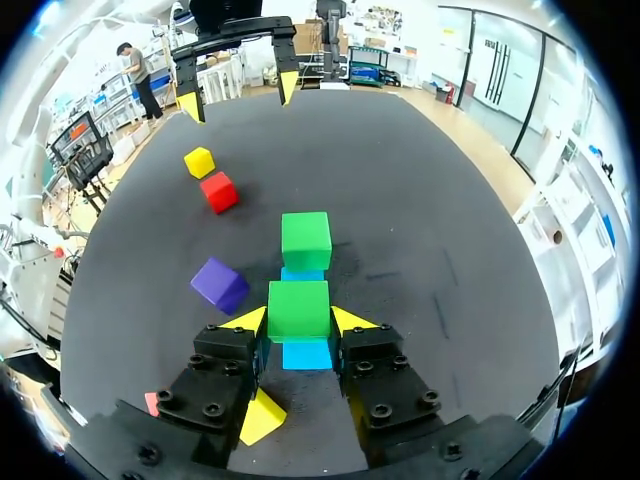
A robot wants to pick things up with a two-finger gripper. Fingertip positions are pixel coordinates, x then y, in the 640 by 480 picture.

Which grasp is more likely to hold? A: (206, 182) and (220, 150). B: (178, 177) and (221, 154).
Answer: B

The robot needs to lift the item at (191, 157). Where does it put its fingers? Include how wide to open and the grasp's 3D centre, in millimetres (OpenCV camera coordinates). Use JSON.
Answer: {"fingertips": [[184, 177], [215, 156]], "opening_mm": 56, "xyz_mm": [-153, -96, 267]}

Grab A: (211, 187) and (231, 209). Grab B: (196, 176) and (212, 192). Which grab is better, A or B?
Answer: A

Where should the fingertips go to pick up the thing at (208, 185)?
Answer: [[201, 209], [240, 186]]

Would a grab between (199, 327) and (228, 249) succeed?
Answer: Yes

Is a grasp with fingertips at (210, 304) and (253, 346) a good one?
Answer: No

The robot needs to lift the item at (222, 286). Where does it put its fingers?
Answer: [[205, 326], [251, 259]]

